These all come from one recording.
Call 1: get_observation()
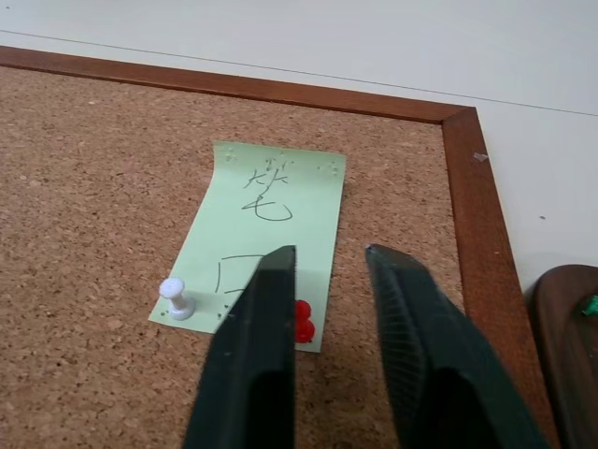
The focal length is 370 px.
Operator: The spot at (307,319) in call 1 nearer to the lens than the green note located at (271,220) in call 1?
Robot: yep
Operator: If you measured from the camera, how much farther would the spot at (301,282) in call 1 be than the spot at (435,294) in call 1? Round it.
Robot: roughly 0.05 m
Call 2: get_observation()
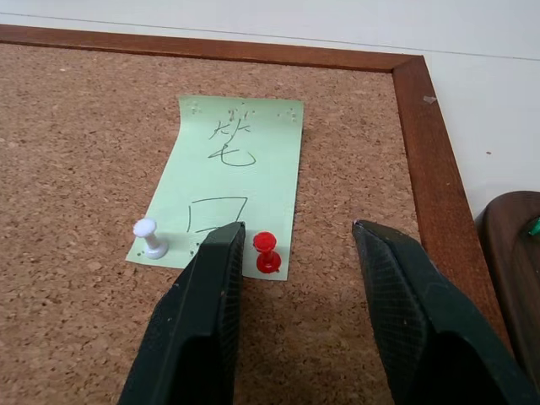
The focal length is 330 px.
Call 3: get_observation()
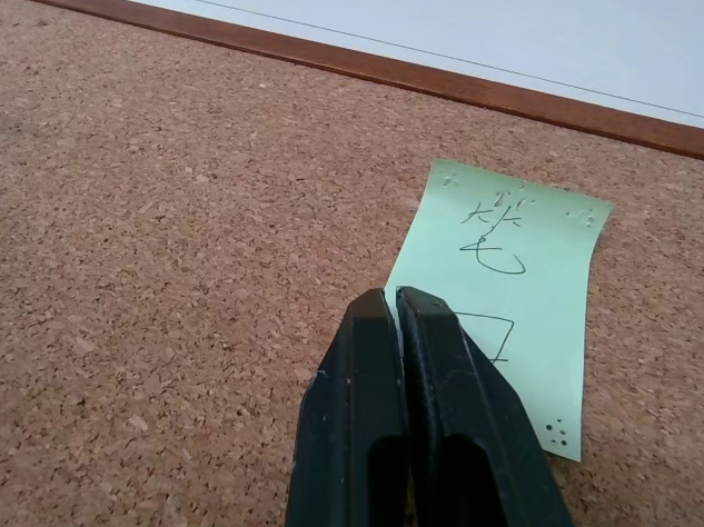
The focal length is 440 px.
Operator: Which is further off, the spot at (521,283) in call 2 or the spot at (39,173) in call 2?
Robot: the spot at (39,173) in call 2
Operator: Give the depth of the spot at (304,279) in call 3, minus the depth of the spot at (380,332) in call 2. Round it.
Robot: 0.03 m
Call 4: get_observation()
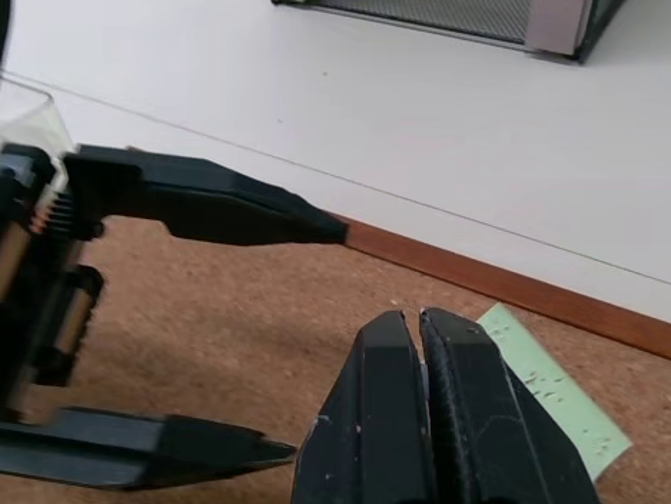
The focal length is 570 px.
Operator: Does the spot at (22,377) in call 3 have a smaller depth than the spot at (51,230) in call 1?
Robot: yep
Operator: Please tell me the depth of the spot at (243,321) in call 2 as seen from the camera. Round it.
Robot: roughly 0.09 m
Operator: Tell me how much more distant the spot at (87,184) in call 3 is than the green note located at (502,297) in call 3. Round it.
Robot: roughly 0.02 m
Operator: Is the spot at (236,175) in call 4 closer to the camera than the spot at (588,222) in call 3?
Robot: nope
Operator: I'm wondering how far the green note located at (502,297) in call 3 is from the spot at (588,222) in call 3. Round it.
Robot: roughly 0.04 m
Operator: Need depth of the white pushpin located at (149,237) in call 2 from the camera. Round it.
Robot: roughly 0.10 m
